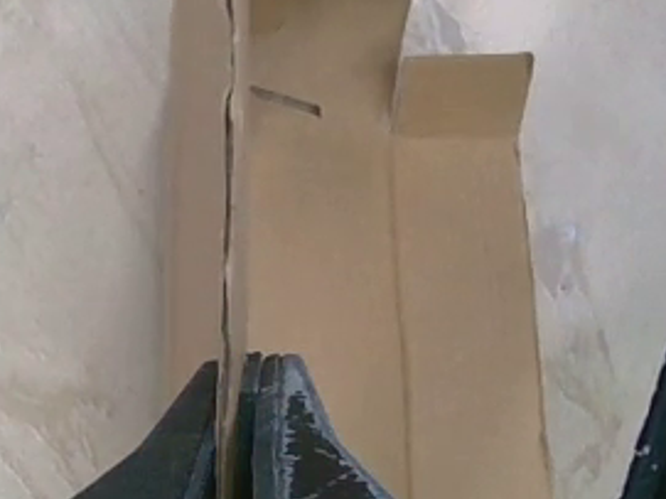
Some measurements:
In this image, pixel (151, 197) is behind pixel (256, 470) by roughly 0.22 metres.
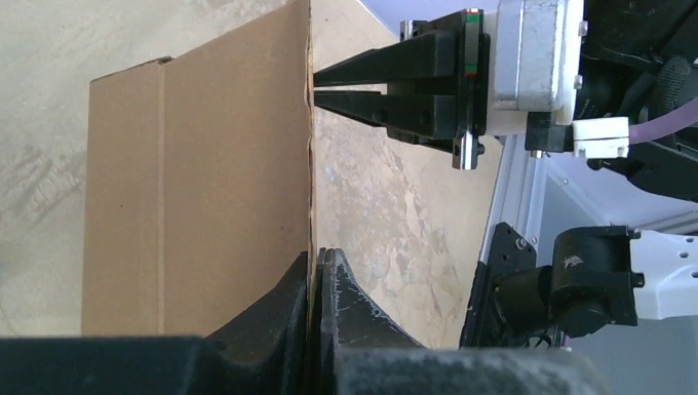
In this image, pixel (391, 311) is behind pixel (179, 393) by roughly 0.38 metres.
